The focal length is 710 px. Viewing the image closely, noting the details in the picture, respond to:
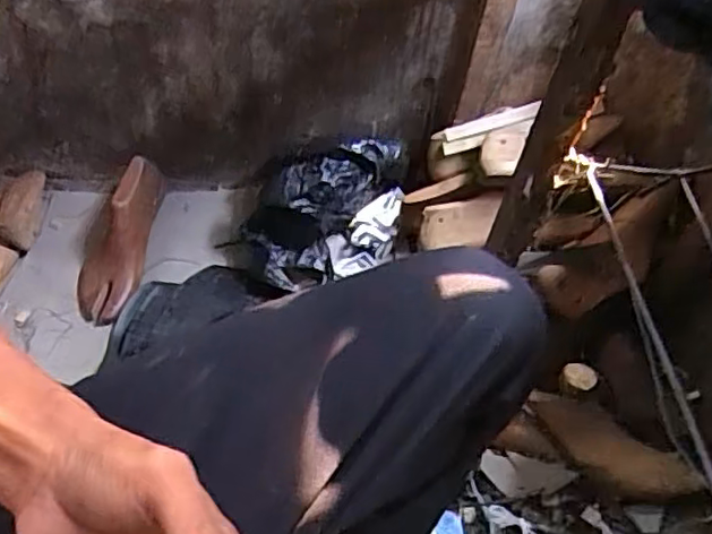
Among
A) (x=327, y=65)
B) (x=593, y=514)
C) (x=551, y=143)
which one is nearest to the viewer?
(x=551, y=143)

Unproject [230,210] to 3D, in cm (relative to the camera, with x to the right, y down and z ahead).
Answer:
(-17.2, -7.7, 95.8)

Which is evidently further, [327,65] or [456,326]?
[327,65]

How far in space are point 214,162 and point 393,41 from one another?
0.293 meters

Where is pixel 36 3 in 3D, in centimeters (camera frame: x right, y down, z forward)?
(-35.6, -29.4, 76.8)

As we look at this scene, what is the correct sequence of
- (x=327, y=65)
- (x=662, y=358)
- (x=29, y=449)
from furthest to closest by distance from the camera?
1. (x=327, y=65)
2. (x=662, y=358)
3. (x=29, y=449)

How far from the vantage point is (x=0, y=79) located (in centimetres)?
85.2

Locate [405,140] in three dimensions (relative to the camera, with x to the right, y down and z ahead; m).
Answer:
(0.065, -0.167, 0.941)

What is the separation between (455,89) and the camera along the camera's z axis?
2.967 ft

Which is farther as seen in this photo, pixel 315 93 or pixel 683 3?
pixel 315 93

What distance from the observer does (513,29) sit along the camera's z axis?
2.728 ft

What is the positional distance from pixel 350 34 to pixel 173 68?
217 mm

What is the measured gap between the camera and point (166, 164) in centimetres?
96.1

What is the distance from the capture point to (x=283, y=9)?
2.568 ft

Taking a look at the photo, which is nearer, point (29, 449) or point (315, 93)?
point (29, 449)

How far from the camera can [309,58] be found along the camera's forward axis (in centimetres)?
85.0

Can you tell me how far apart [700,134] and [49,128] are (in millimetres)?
813

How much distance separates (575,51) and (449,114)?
330mm

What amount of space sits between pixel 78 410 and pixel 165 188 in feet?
2.194

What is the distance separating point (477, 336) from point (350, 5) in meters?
0.512

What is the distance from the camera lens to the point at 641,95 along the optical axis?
901 mm

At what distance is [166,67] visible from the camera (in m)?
0.843

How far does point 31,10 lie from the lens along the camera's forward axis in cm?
77.2
